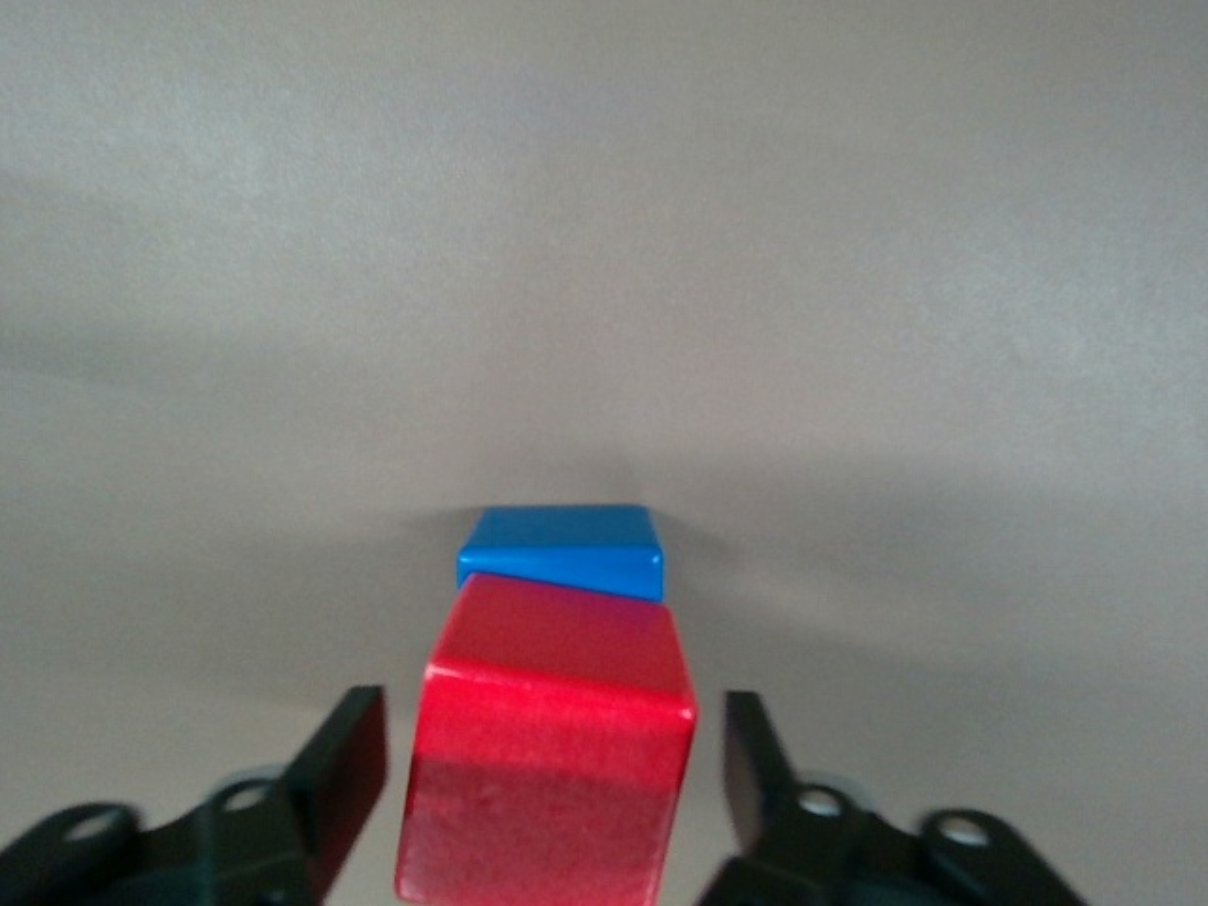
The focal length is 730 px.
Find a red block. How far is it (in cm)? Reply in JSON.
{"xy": [550, 757], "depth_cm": 12.8}
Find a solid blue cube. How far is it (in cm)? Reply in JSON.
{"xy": [563, 548], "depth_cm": 17.4}
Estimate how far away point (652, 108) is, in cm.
20.1
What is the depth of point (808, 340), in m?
0.213
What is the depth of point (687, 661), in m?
0.227
